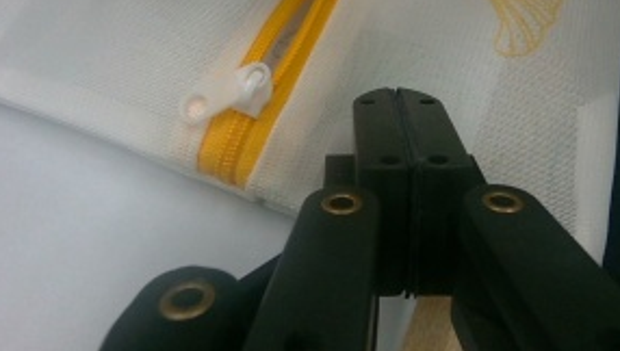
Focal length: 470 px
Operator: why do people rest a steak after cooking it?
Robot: Resting lets the juices settle back into the meat so less runs out when you cut it.
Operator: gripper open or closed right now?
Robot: It looks closed, with the two black fingertips pressed together.
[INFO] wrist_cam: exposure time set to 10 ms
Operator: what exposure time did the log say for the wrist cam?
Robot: The log says the exposure time was set to 10 ms.
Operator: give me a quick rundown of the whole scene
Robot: A black gripper reaches in from the bottom of the frame over a pale surface. Beyond it is a white mesh-textured fabric item, likely a pouch or bag, with a yellow zipper and a white pull. There is also a bit of yellow line artwork on the fabric near the top right.
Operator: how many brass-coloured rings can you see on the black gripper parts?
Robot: Three rings.
Operator: Which one is less deep in the scene, pixel (534, 239) or pixel (174, 96)?
Robot: pixel (534, 239)
